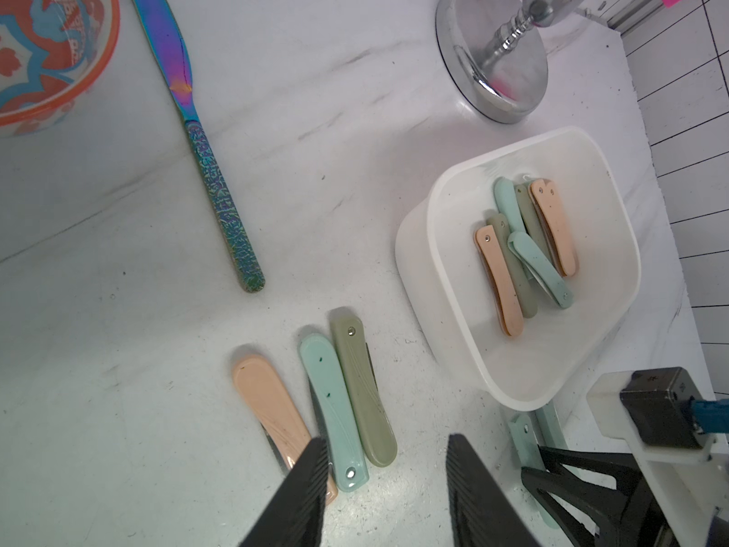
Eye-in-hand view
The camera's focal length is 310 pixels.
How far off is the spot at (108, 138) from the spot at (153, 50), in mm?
58mm
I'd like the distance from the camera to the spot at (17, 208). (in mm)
156mm
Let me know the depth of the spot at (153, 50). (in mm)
189mm
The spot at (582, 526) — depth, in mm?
223mm
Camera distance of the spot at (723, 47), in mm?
447mm
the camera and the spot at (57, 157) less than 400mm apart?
yep
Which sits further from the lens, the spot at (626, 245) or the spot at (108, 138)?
the spot at (626, 245)
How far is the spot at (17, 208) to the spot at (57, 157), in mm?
30mm
